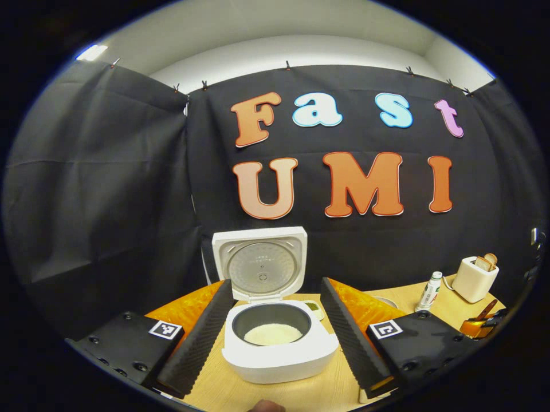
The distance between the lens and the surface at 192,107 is 91.2 cm.
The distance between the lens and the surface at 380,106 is 61.5 cm.
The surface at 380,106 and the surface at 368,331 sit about 91.8 cm from each other.
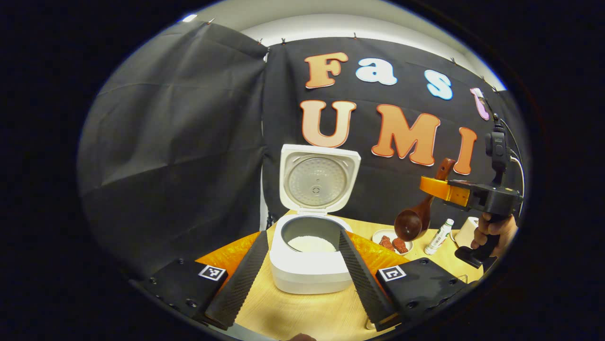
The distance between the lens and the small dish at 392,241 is 50.1 cm.
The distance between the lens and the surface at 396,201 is 67.1 cm.
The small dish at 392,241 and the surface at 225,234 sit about 91.1 cm from each other.
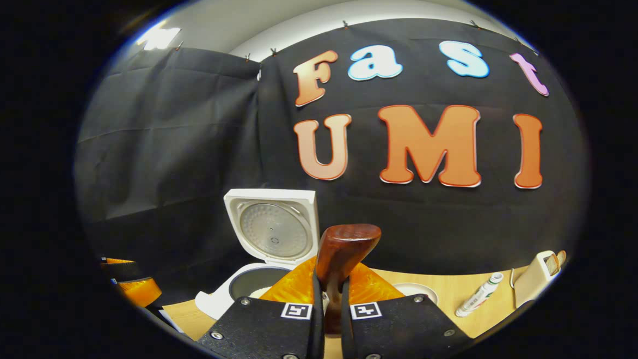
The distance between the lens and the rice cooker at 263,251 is 42.8 cm.
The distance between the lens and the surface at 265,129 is 96.1 cm.
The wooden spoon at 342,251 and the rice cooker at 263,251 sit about 42.9 cm from each other.
